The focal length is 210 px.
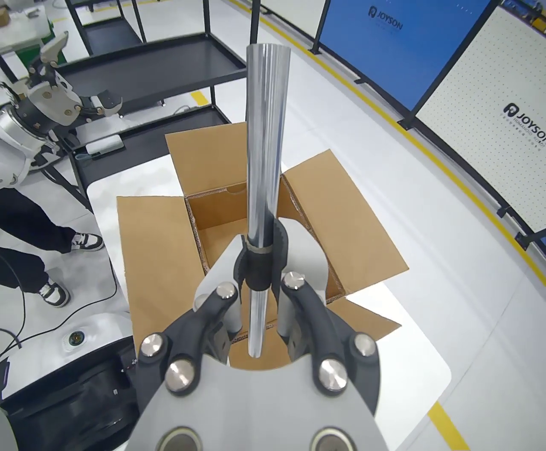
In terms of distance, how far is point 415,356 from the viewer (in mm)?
492

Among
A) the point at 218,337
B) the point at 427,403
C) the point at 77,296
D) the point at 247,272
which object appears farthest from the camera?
the point at 77,296

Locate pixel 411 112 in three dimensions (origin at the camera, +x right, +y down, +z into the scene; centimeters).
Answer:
(139.5, -110.3, 190.5)

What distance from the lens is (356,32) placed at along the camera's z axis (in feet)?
6.221

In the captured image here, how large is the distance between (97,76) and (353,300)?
1.054 metres

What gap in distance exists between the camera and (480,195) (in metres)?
1.746

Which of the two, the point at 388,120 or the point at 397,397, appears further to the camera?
the point at 388,120

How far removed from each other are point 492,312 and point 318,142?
174.8 cm

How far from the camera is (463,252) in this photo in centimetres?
145.4

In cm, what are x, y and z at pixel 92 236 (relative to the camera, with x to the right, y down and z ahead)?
(-97.2, 5.9, 108.4)

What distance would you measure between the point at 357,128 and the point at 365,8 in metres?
1.145

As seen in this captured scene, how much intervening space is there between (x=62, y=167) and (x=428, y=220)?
8.881ft

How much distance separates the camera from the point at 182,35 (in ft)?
2.505

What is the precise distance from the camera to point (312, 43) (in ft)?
7.851

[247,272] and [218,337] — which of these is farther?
[247,272]

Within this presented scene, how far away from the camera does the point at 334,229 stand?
41.4 cm

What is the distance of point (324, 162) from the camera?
0.454 metres

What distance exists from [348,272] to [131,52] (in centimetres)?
102.4

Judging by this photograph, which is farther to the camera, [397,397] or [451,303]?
[451,303]

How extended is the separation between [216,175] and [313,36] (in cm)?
282.7

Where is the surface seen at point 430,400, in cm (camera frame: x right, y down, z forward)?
(38.3, 41.4, 45.2)

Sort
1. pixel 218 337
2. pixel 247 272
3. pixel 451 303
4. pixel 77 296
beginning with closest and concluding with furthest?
pixel 218 337 < pixel 247 272 < pixel 77 296 < pixel 451 303

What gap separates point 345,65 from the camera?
219.8 centimetres
